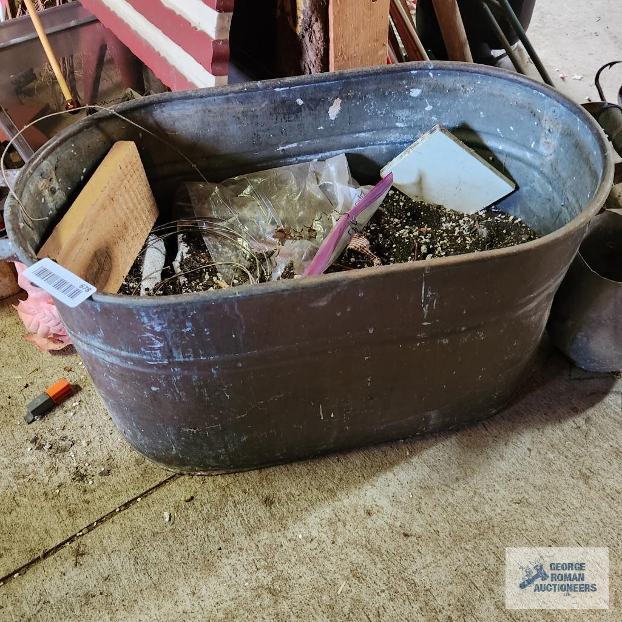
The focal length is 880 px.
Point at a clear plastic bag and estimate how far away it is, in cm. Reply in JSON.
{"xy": [273, 214], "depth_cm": 108.7}
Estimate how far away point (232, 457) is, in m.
0.96
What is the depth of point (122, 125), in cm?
99.6
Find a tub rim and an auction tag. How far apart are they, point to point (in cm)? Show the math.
Tub rim: pixel (349, 274), depth ≈ 79.0 cm
Auction tag: pixel (59, 282), depth ≈ 78.4 cm
Offset in the image plane ≈ 26.0 cm
Depth offset = 79.0 − 78.4 = 0.6 cm
Distance = √(offset in the image plane² + depth offset²) = √(26.0² + 0.6²) = 26.0 cm
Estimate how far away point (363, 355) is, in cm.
87.8
